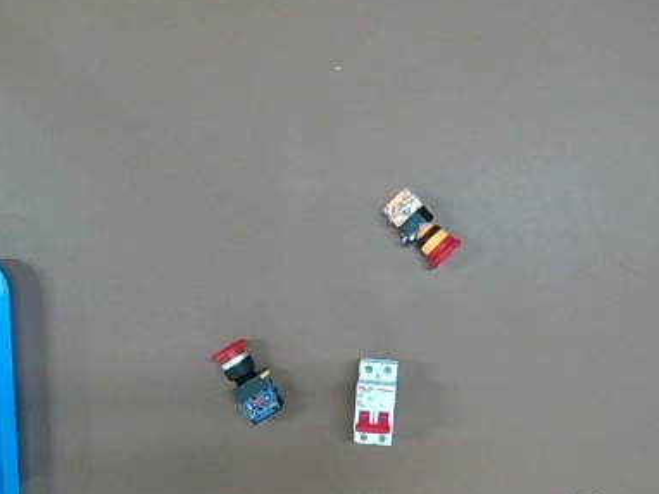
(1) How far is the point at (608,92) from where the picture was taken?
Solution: 64.3 cm
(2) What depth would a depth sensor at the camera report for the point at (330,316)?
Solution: 66.8 cm
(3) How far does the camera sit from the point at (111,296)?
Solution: 69.4 cm
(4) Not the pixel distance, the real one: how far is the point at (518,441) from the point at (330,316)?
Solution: 22.5 cm
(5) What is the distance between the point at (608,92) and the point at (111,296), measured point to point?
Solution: 53.6 cm
